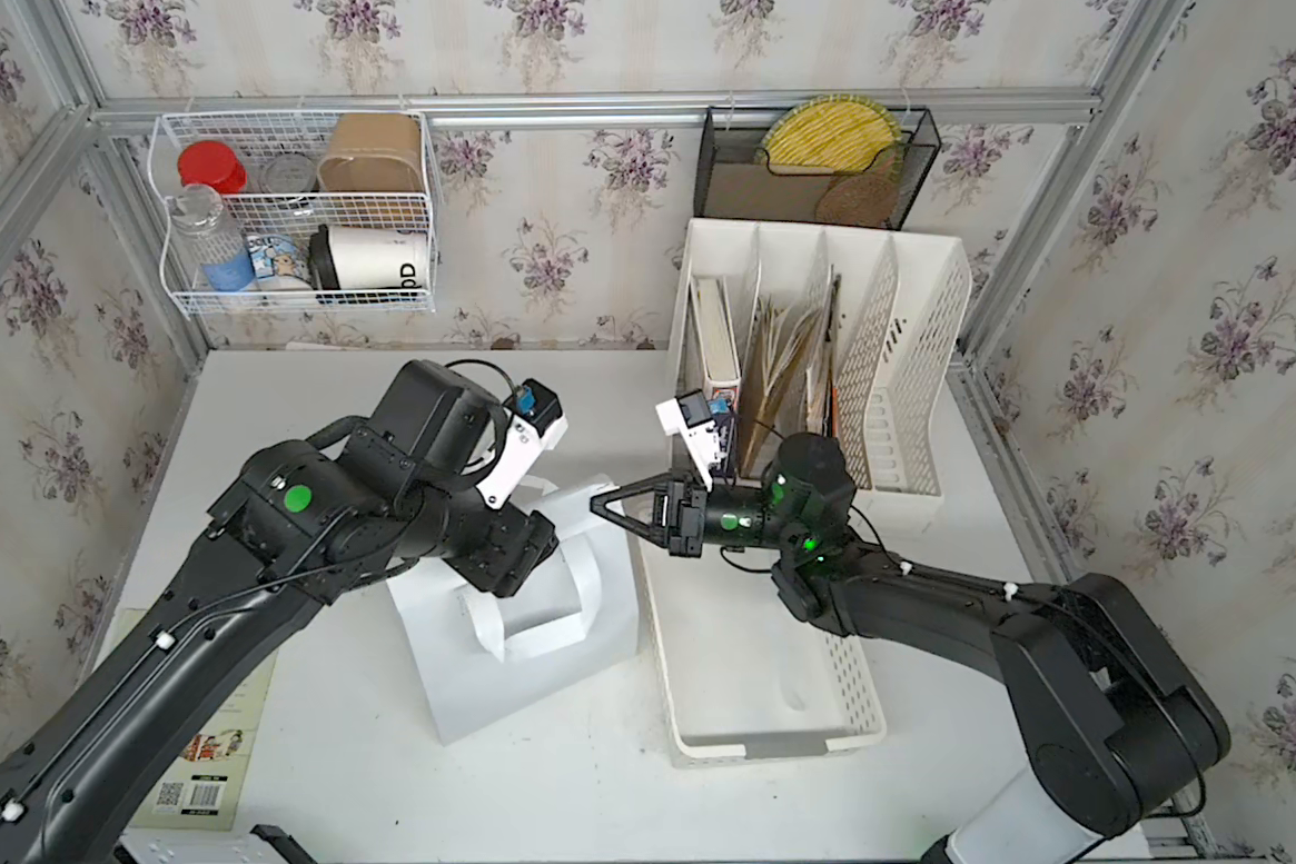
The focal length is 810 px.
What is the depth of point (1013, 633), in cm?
48.7
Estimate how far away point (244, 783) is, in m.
0.833
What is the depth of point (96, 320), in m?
1.010
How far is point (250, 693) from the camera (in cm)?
89.0
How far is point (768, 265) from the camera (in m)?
1.009
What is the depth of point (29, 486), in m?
0.894
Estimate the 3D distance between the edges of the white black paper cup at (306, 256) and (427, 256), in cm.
13.7
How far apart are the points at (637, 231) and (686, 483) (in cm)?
49.7
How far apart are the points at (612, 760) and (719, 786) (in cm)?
11.1
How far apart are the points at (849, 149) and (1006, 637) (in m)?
0.667
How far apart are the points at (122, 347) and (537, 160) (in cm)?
59.5
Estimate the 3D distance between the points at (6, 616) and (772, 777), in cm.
79.9
